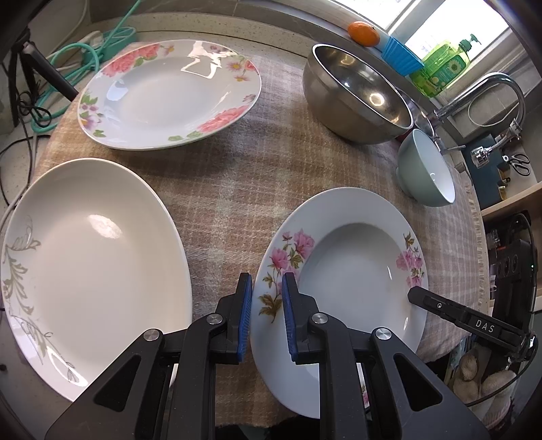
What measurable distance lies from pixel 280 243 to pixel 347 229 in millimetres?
68

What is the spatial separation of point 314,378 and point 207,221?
142mm

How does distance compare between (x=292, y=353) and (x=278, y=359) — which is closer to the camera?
(x=292, y=353)

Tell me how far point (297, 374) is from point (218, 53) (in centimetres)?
31.2

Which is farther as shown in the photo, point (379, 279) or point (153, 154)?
point (379, 279)

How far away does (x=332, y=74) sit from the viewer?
0.201 m

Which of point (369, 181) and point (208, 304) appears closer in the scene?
point (208, 304)

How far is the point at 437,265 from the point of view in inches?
9.27

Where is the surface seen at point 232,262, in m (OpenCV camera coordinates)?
(-0.025, 0.027, 0.149)

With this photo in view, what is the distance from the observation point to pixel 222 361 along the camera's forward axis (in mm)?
66

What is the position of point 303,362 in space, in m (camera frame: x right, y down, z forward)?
(0.014, 0.053, 0.067)

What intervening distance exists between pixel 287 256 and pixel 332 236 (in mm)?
48

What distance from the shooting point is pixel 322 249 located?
0.156 meters

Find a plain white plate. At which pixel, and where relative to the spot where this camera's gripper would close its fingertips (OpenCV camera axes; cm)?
[94, 263], offset (-12.8, -0.6, -1.7)

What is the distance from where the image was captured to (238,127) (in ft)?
0.591

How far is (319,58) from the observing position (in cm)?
18.0

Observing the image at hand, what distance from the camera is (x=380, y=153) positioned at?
9.55 inches

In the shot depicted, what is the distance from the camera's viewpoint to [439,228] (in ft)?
0.859

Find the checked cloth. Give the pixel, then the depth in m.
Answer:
(236, 176), 0.170 m

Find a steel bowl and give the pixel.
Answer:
[358,98]
